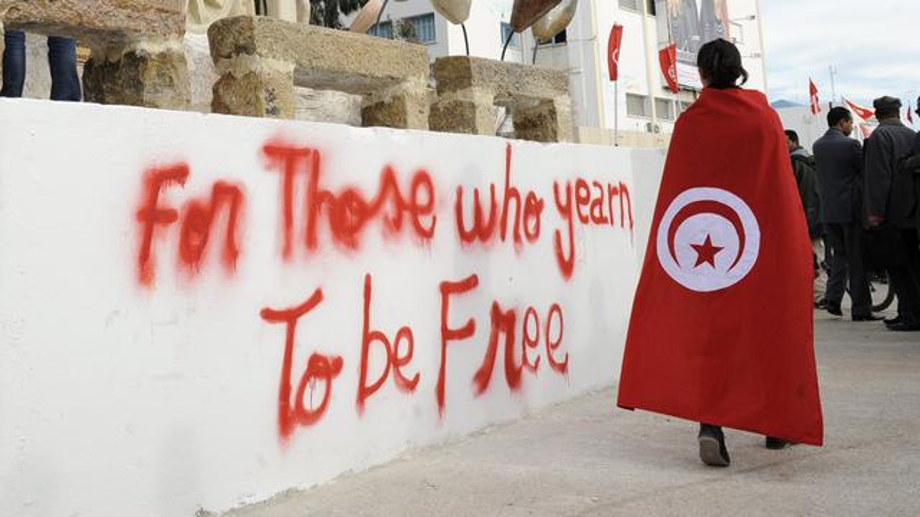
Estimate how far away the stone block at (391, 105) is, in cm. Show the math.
Edges: (361, 106), (429, 106)
Physical span ≈ 34.1 cm
Span in pixels = 429 − 361 = 68 px
Focal length ≈ 1030 px
Distance from the camera = focal length × physical span ÷ span in pixels = 1030 × 34.1 ÷ 68 = 516.5 cm
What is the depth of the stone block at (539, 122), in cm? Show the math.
Edges: (512, 119), (573, 119)
Physical span ≈ 37.2 cm
Span in pixels = 573 − 512 = 61 px
Distance from the camera = focal length × physical span ÷ span in pixels = 1030 × 37.2 ÷ 61 = 628.1 cm
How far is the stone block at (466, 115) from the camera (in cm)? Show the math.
Edges: (429, 115), (496, 118)
Physical span ≈ 36.1 cm
Span in pixels = √((496 − 429)² + (118 − 115)²) = 67 px
Distance from the camera = focal length × physical span ÷ span in pixels = 1030 × 36.1 ÷ 67 = 555.0 cm
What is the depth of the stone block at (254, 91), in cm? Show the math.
Edges: (212, 89), (295, 89)
Physical span ≈ 34.9 cm
Span in pixels = 295 − 212 = 83 px
Distance from the camera = focal length × physical span ÷ span in pixels = 1030 × 34.9 ÷ 83 = 433.1 cm
